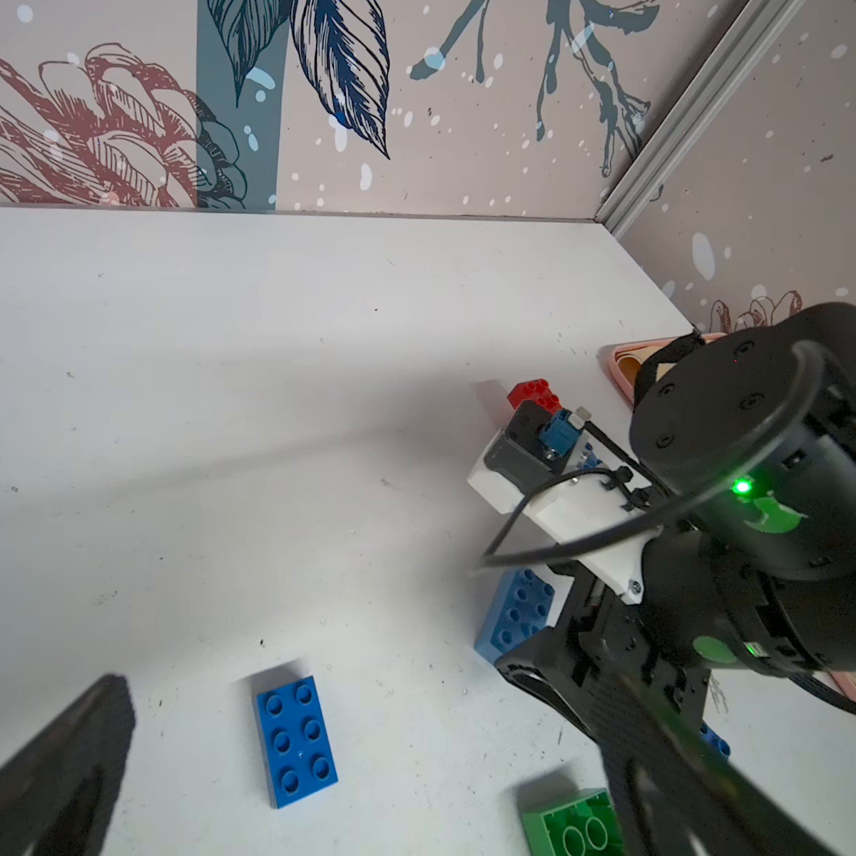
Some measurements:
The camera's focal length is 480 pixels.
Query: in gripper frame, up/down to the green brick seen at (571, 827)?
Result: 21.4 centimeters down
Query: in gripper frame, up/down to the blue lego brick seen at (300, 765)?
Result: 16.4 centimeters down
Query: Are my fingertips within 50 centimeters of the studs-up blue brick seen at (524, 595)?
Result: Yes
